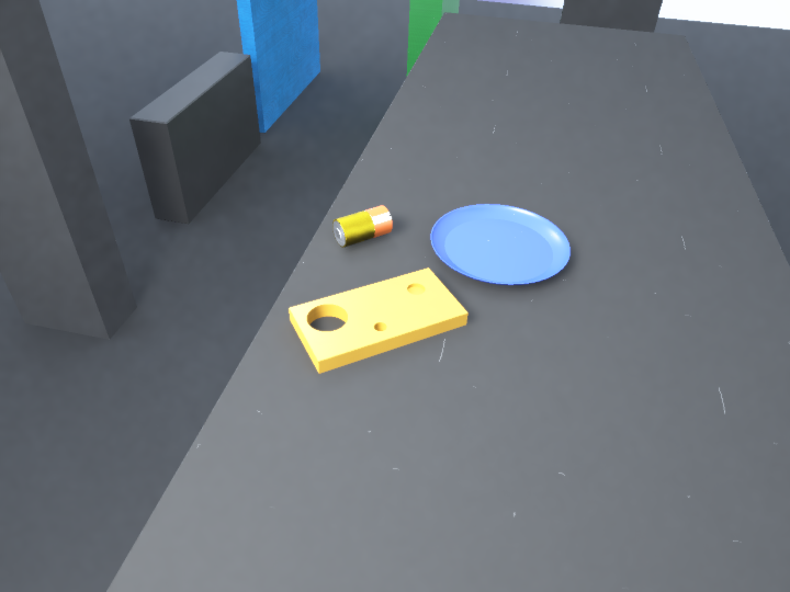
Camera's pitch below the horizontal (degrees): 40
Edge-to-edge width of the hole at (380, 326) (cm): 1.2
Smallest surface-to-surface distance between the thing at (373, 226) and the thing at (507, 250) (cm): 4.5
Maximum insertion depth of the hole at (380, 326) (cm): 1.0
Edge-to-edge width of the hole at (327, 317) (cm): 3.9
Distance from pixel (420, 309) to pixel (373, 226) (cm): 14.2
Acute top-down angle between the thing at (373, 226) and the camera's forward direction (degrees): 57
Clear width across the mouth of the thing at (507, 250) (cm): 15.5
